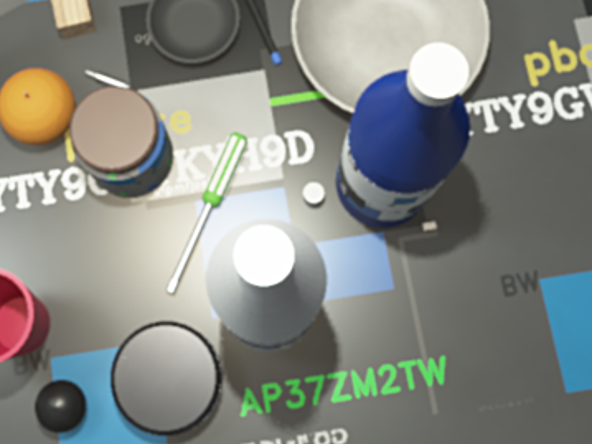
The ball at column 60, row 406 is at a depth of 750 millimeters.
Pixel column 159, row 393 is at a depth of 757 millimeters.
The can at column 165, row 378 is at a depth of 759 millimeters.
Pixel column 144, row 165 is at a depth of 736 millimeters.
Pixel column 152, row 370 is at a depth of 760 millimeters.
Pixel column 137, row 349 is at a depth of 762 millimeters.
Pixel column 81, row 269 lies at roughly 806 millimeters from the camera.
